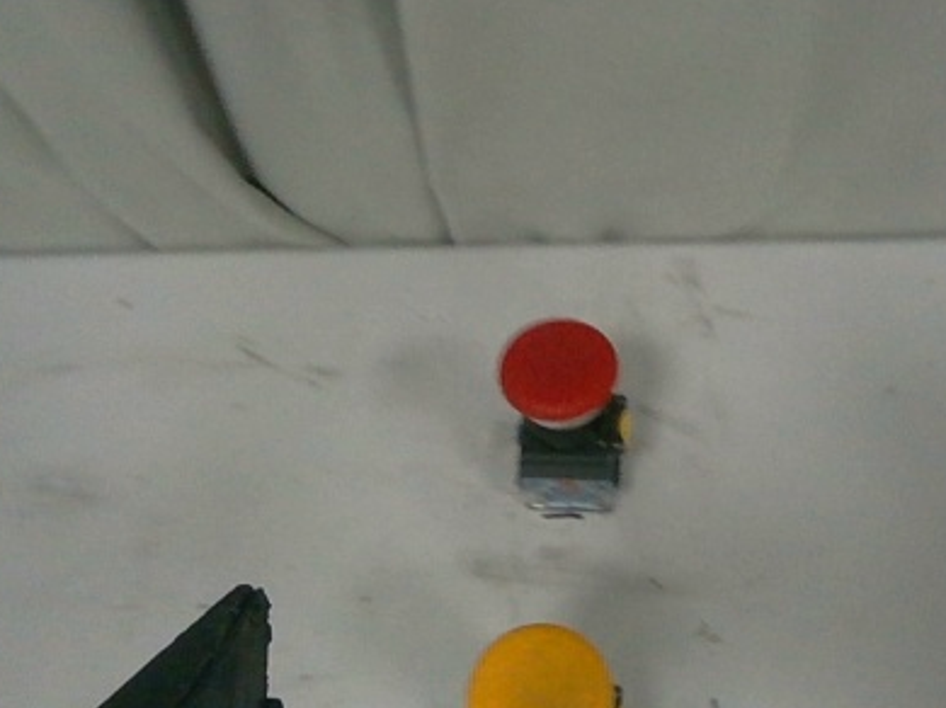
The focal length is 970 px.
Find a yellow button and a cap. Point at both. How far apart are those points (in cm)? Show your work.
Yellow button: pixel (542, 689), depth ≈ 24.8 cm
Cap: pixel (559, 367), depth ≈ 30.7 cm
Difference in the image plane ≈ 8.3 cm
Depth difference = 30.7 − 24.8 = 5.9 cm
Distance = √(difference in the image plane² + depth difference²) = √(8.3² + 5.9²) = 10.2 cm
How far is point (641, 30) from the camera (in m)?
0.31
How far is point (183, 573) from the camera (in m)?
0.36
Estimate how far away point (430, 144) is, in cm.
36.5
